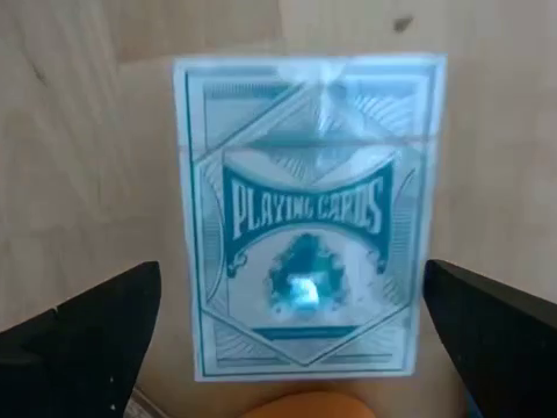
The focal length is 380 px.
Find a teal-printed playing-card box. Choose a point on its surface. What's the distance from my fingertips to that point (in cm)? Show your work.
Where the fingertips would meet: at (291, 274), depth ≈ 10.9 cm
Teal-printed playing-card box: at (308, 217), depth ≈ 10.0 cm
Forward = object depth - fingertip depth = 10.0 - 10.9 = -0.9 cm
Right of the fingertips ≈ 0.4 cm
Down from the fingertips ≈ -1.7 cm
Straight-line distance = √(forward² + right² + down²) = √((-0.9)² + 0.4² + (-1.7)²) = 2.0 cm
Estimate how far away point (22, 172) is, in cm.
11.4
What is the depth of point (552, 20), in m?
0.106
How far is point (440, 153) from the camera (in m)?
0.115
